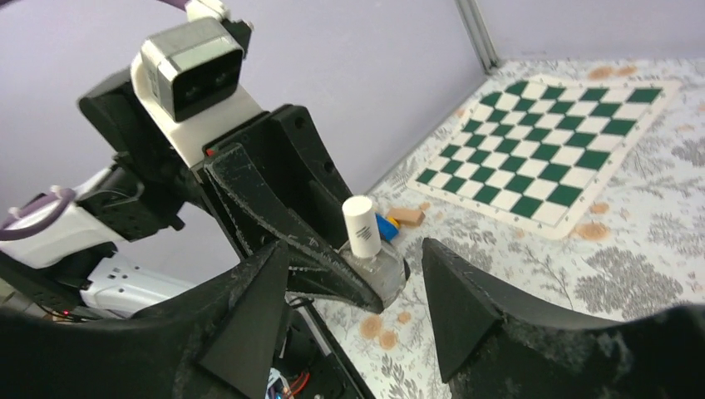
Input: Tell me the width of the small white cylindrical cap @ (x=358, y=207) in the real world. Tell me briefly.
Output: 0.6 inches, roughly.
Input: What length does the small white cylindrical cap @ (x=358, y=207) have? Tell me briefly.
Output: Somewhere around 1.3 inches.
Input: Camera-to-small white cylindrical cap @ (x=358, y=207) range? Tell me briefly.
Output: 6.9 inches from the camera.
